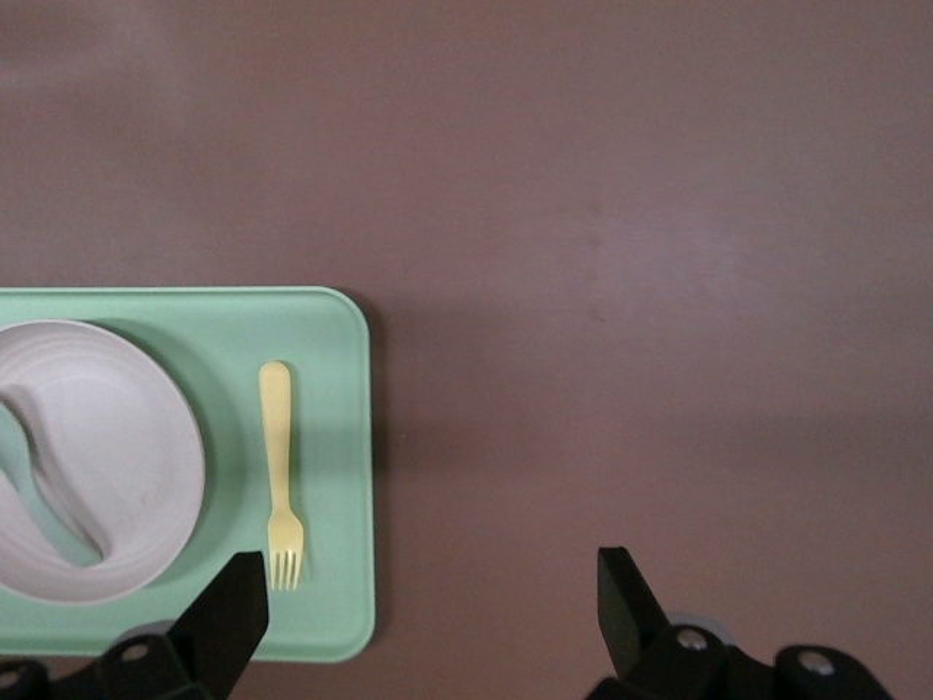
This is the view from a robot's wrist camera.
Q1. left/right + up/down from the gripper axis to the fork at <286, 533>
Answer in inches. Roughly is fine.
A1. 5 in to the left, 4 in down

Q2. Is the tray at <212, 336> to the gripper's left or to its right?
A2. Left

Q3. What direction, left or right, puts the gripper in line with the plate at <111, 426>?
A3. Left

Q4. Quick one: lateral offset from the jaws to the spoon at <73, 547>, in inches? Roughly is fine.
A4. 10 in to the left

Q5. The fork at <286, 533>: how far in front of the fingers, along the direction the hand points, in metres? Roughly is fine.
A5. Approx. 0.22 m

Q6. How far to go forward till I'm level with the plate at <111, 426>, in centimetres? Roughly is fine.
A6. Approx. 23 cm

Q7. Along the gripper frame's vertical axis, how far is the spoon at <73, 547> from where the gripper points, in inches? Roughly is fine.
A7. 4 in down

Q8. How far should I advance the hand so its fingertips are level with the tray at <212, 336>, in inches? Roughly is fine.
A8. Approx. 9 in

